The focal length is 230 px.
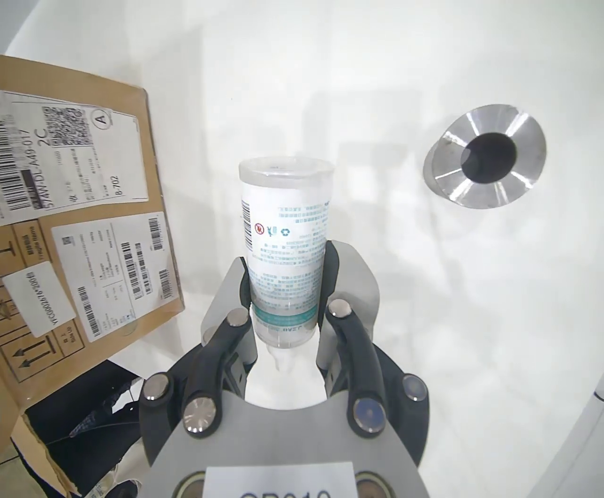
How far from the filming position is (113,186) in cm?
19.2

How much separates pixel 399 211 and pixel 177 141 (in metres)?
0.20

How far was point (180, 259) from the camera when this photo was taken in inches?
10.08

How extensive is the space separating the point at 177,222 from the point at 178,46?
0.16m

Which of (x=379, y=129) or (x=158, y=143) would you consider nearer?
(x=379, y=129)

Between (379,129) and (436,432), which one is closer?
(379,129)

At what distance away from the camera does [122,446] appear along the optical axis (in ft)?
2.42

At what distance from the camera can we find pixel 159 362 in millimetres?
348

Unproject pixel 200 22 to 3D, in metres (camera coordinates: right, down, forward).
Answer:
(-0.071, -0.173, 0.161)

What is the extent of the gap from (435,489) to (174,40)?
0.47 meters

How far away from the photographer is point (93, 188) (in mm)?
179

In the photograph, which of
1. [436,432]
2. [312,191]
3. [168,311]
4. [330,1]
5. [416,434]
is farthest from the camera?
[168,311]

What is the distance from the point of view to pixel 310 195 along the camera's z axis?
0.266ft

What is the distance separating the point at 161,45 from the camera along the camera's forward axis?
0.18m

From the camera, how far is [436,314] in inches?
6.16

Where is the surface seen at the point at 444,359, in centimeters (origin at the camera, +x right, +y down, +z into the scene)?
(11.0, 8.1, 16.3)

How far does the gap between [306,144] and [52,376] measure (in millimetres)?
261

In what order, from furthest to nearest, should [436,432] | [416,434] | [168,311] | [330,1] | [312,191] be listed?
[168,311], [436,432], [330,1], [312,191], [416,434]

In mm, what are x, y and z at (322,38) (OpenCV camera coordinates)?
(18, -130, 134)

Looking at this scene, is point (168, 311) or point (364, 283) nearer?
point (364, 283)

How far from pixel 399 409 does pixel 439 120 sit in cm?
14.2

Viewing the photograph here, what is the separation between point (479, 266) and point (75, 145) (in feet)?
0.97

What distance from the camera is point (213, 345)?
7.6cm
